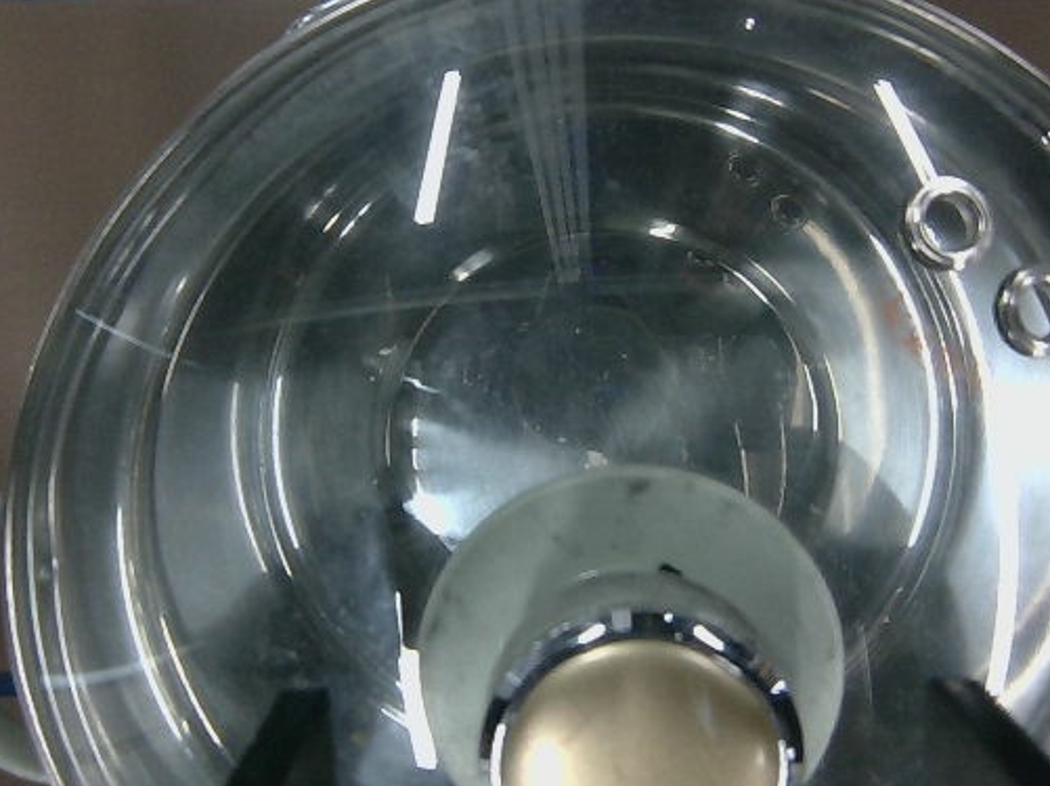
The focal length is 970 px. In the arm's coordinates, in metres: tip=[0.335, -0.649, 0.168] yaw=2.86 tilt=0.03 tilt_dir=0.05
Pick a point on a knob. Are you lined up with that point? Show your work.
Knob: at (638, 759)
Spot straight below the gripper: (620, 703)
Error right in the image ~ 0.001 m
Error up in the image ~ 0.006 m (as if seen from straight overhead; perspective puts the point's pixel below the landing spot)
Image right, in the arm's axes = (cos(yaw), sin(yaw)) = (cos(2.86), sin(2.86)) = (-0.961, 0.278)
Image up, in the arm's axes = (-sin(yaw), cos(yaw)) = (-0.278, -0.961)
Move = error right * image right + error up * image up = 0.001 * (-0.961, 0.278) + 0.006 * (-0.278, -0.961) = (-0.003, -0.005) m
Goal = tip + move = (0.335, -0.649) + (-0.003, -0.005) = (0.332, -0.654) m
Length of the move = sqrt((-0.003)**2 + (-0.005)**2) = 0.006 m
Lined up (within 0.02 m)? 0.006 < 0.02, so yes
